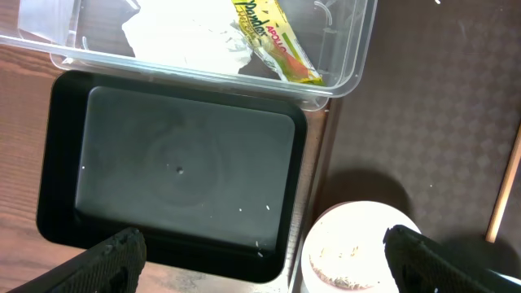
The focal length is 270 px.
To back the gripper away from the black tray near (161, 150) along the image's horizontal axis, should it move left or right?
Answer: right
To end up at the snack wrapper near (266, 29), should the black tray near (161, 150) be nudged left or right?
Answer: right
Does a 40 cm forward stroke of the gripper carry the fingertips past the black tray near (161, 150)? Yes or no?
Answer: yes
